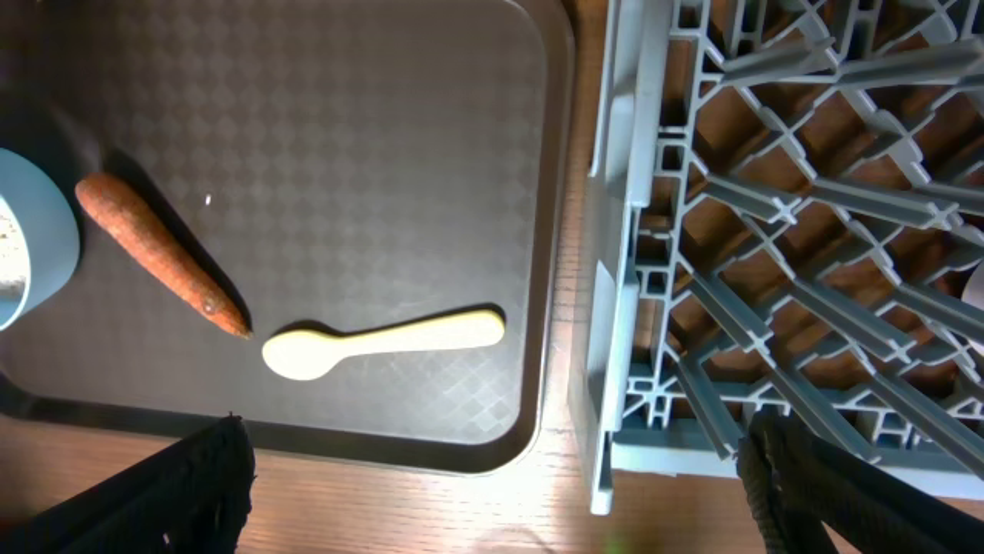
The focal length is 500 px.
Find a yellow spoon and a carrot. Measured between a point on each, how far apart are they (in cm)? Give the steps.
Yellow spoon: at (302, 353), depth ≈ 32.0 cm
Carrot: at (114, 205), depth ≈ 28.4 cm
Gap across the image ≈ 13.1 cm
Depth gap = 32.0 − 28.4 = 3.6 cm
Straight-line distance = √(gap across the image² + depth gap²) = √(13.1² + 3.6²) = 13.6 cm
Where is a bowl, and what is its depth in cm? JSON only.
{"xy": [33, 199], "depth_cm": 28.6}
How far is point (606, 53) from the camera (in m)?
0.229
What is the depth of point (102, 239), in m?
0.318
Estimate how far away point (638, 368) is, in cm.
29.4
